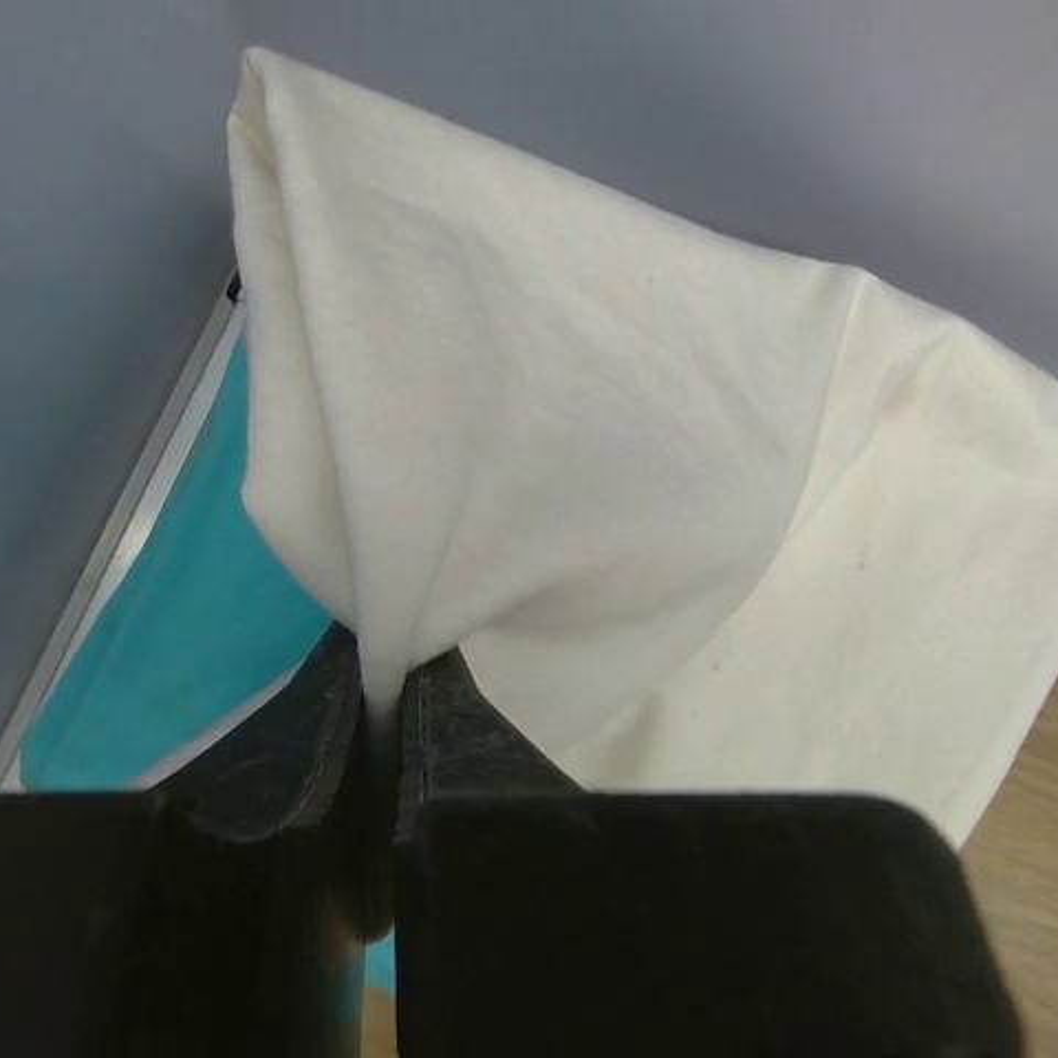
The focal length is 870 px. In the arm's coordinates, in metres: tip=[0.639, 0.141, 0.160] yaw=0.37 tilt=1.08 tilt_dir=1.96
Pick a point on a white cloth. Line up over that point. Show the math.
White cloth: at (743, 523)
Spot straight below the gripper: (395, 635)
Offset right in the picture ~ 0.079 m
Offset up in the picture ~ 0.030 m
Picture right, in the arm's axes = (cos(yaw), sin(yaw)) = (cos(0.37), sin(0.37)) = (0.932, 0.362)
Picture up, in the arm's axes = (-sin(yaw), cos(yaw)) = (-0.362, 0.932)
Move = offset right * picture right + offset up * picture up = 0.079 * (0.932, 0.362) + 0.030 * (-0.362, 0.932) = (0.063, 0.057) m
Goal = tip + move = (0.639, 0.141) + (0.063, 0.057) = (0.702, 0.198) m
Distance to move = sqrt(0.063**2 + 0.057**2) = 0.085 m
Lined up already (within 0.02 m)? 0.085 >= 0.02, so no
